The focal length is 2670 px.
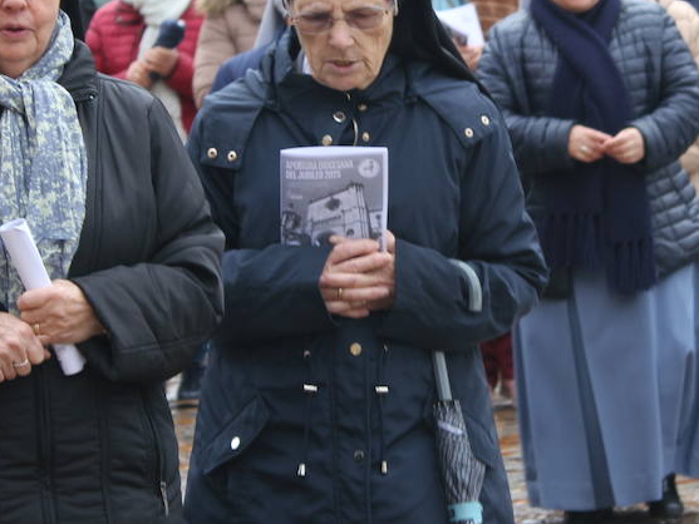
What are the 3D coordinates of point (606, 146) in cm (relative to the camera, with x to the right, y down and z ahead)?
(75, -34, 780)

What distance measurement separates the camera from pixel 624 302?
8055 millimetres

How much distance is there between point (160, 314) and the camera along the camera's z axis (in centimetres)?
437

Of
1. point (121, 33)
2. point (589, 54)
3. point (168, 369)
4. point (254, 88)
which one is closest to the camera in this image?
point (168, 369)

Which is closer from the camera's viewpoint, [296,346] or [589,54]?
[296,346]

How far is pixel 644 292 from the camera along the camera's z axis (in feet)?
26.4

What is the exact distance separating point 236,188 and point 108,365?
923mm

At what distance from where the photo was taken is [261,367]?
16.4 ft

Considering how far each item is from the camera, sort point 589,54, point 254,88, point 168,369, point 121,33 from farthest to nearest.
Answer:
point 121,33 > point 589,54 > point 254,88 > point 168,369

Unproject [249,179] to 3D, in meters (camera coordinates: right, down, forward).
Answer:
(-0.19, -0.16, 5.15)

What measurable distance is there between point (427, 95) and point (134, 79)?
6.01m

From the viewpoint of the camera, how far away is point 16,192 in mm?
4297

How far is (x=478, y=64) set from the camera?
8460mm

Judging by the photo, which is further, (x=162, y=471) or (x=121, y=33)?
(x=121, y=33)

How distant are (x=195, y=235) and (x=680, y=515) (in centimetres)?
399

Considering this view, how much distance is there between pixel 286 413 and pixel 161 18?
6.34 meters

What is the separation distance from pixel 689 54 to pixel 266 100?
124 inches

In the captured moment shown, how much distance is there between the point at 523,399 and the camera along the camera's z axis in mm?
8197

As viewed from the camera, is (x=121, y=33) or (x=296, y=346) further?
(x=121, y=33)

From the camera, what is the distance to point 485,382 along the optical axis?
5108mm

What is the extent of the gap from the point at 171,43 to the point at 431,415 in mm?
6317

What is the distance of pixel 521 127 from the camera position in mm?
7932

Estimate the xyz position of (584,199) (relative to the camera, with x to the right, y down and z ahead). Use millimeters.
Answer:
(706, -187, 8005)
